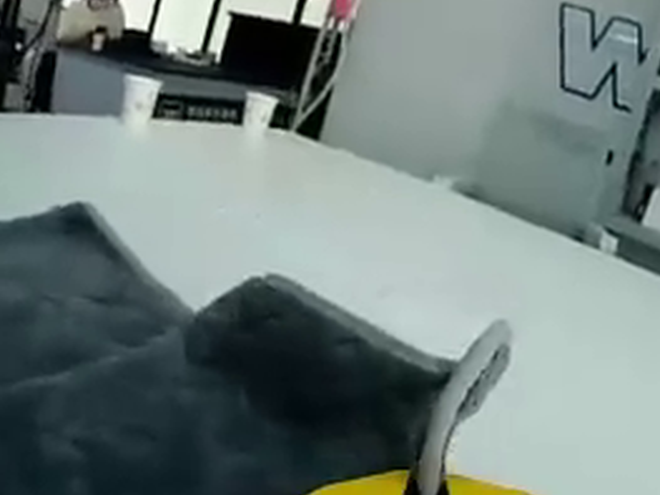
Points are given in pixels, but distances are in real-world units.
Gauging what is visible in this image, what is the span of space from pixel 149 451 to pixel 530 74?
2.657 m

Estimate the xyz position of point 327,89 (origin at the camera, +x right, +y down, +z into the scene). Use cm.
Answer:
(-2.6, -84.6, 277.8)

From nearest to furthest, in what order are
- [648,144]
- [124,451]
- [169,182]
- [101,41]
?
1. [124,451]
2. [169,182]
3. [648,144]
4. [101,41]

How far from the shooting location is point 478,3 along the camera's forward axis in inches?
93.50

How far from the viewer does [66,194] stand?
48.4 centimetres

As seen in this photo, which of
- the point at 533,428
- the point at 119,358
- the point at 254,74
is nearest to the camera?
the point at 119,358

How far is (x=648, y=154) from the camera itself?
2.139m

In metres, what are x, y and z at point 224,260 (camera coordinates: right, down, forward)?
(-0.088, 0.011, 0.440)

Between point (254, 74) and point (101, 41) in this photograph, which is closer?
point (101, 41)

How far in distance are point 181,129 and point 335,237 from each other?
1.754 feet

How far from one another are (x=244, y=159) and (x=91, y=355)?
2.023 ft

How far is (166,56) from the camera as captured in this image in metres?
2.800

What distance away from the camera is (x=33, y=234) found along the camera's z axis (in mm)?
356

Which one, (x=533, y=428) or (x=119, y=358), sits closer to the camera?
(x=119, y=358)

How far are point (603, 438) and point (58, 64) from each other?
3.101 m

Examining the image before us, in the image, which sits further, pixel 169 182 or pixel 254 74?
pixel 254 74

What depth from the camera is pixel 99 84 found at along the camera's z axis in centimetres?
237.9

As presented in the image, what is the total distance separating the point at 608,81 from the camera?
7.304ft

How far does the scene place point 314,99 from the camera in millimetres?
2809

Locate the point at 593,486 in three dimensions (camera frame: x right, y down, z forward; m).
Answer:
(0.143, 0.136, 0.251)

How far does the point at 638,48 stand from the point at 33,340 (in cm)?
266.4

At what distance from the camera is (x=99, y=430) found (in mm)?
200

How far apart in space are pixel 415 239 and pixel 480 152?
6.822 feet
